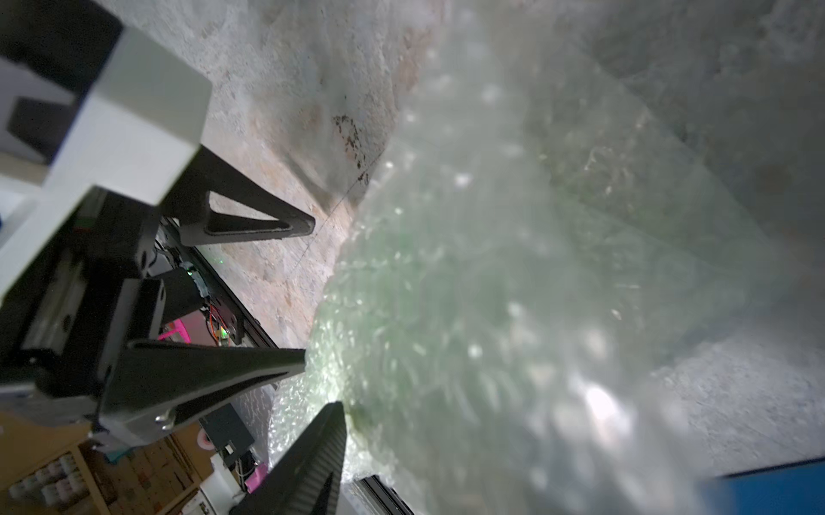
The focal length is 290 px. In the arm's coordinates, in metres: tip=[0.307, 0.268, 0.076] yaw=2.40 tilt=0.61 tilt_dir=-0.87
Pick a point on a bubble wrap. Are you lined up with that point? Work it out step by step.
Bubble wrap: pixel (508, 415)
Going straight down, the gripper lands at: (501, 312)
Offset right in the picture ≈ 0.022 m
Offset up in the picture ≈ -0.007 m
Picture right, in the arm's axes = (cos(yaw), sin(yaw)) = (cos(2.40), sin(2.40)) = (-0.737, 0.675)
Picture up, in the arm's axes = (-sin(yaw), cos(yaw)) = (-0.675, -0.737)
Move = offset right × picture right + offset up × picture up = 0.022 × (-0.737, 0.675) + (-0.007) × (-0.675, -0.737) = (-0.011, 0.020) m
New position = tip + move = (0.307, 0.268) + (-0.011, 0.020) = (0.296, 0.288) m
Length of the move = √((-0.011)² + 0.020²) = 0.023 m
Lined up (within 0.02 m)? 0.023 ≥ 0.02, so no
